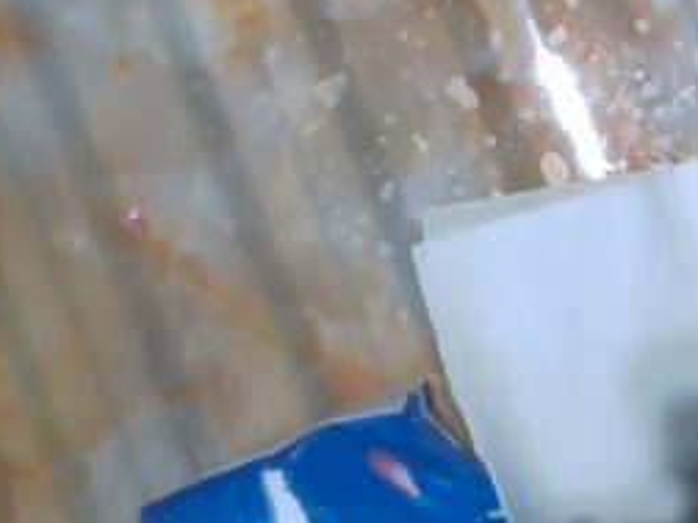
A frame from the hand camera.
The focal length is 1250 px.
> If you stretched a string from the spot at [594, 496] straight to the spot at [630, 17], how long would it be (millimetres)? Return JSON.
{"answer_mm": 156}
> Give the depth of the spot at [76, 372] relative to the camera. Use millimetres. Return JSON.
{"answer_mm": 440}
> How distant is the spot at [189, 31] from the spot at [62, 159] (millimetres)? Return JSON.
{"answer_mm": 61}
